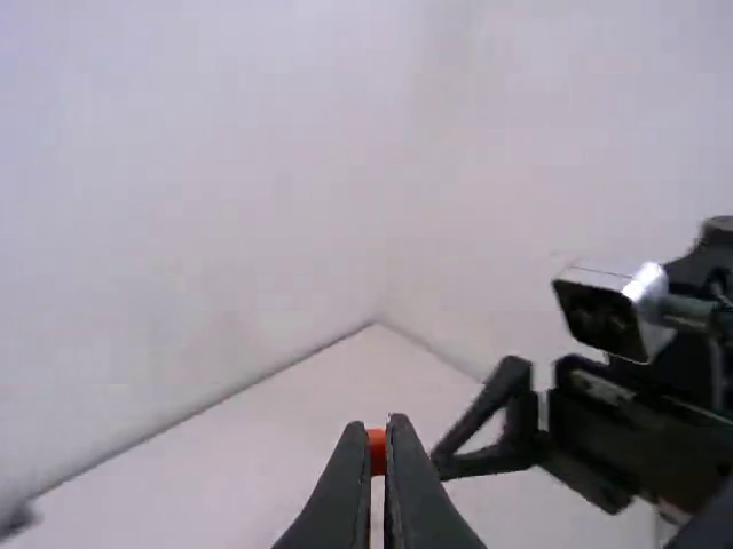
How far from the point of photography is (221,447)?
0.636 metres

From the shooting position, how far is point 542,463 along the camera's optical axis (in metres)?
0.251

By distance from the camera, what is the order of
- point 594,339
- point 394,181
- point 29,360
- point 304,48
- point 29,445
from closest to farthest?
point 594,339
point 29,360
point 29,445
point 304,48
point 394,181

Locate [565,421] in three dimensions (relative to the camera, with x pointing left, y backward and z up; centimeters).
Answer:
(-10.3, -24.4, -7.8)

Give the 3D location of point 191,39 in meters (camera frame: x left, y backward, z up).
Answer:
(0.188, -0.452, 0.245)

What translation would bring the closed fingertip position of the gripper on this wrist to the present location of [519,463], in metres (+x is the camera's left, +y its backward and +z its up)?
(-0.080, -0.156, -0.070)

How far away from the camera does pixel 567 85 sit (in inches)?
32.18

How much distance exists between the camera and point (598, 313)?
0.644ft

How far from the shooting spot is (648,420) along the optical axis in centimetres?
19.9

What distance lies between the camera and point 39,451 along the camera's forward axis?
49.7 centimetres

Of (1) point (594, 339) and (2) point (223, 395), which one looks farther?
(2) point (223, 395)

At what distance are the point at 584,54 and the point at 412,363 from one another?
69.9 cm

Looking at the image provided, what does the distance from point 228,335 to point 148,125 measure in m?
0.341

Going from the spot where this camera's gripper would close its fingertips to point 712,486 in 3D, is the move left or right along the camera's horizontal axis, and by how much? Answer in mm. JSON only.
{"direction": "right", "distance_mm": 135}

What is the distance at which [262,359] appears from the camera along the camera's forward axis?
793mm

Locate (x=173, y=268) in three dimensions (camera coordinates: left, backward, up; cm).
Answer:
(25.0, -54.9, 1.3)

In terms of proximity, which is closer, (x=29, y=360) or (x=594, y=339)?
(x=594, y=339)

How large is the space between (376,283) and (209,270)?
0.504 meters

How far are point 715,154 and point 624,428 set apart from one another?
735 mm

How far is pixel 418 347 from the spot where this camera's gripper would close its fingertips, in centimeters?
101.6

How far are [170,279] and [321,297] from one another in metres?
0.355

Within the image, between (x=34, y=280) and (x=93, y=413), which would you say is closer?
(x=34, y=280)

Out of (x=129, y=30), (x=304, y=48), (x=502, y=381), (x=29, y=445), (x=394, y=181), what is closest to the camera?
(x=502, y=381)

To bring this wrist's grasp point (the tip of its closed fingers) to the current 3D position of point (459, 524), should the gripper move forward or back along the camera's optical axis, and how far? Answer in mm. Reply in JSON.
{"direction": "back", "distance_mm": 39}

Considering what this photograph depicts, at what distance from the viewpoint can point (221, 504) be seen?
55.6 cm

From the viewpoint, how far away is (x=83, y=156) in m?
0.408

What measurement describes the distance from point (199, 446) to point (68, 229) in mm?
352
